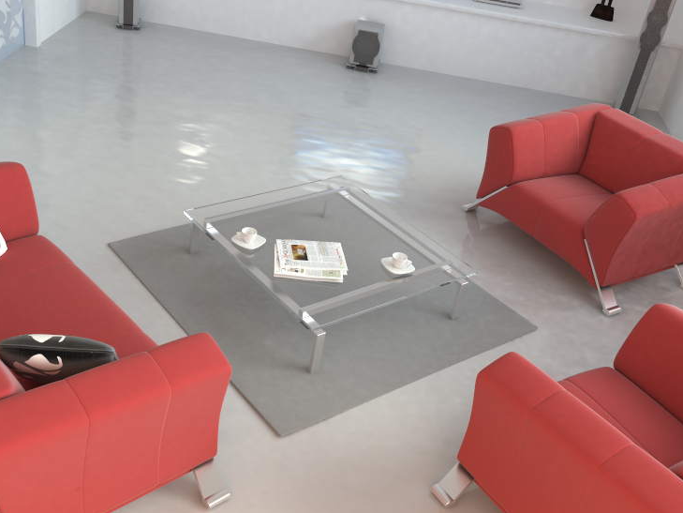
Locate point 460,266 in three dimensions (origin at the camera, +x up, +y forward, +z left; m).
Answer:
(-0.05, 4.39, -0.62)

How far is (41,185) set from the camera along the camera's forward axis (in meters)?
5.01

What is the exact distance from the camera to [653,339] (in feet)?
11.8

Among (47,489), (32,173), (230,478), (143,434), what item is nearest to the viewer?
(47,489)

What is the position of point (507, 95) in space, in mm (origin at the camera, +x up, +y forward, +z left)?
(1464, 7639, -1502)

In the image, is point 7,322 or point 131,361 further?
point 7,322

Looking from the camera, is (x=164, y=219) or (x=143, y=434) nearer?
(x=143, y=434)

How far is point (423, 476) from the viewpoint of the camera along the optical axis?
3.48 meters

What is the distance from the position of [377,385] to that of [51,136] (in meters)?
3.07

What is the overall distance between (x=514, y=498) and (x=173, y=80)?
4.76 metres

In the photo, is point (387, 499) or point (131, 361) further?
point (387, 499)

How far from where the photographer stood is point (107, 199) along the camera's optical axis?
499 cm

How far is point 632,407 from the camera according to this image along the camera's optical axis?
3.47 meters

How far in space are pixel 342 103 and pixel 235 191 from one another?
6.25 ft

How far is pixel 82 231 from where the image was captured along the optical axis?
15.3ft

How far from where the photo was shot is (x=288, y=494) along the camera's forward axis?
3281mm

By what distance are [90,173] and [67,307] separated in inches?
78.8

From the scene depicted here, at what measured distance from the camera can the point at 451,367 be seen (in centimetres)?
414

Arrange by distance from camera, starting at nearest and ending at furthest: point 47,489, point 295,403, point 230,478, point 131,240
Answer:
1. point 47,489
2. point 230,478
3. point 295,403
4. point 131,240

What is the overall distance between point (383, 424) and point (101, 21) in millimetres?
5582

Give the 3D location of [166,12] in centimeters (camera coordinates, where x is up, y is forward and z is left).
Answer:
(233, 787, 168)

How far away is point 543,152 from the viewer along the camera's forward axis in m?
5.24

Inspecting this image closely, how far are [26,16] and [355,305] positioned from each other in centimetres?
453
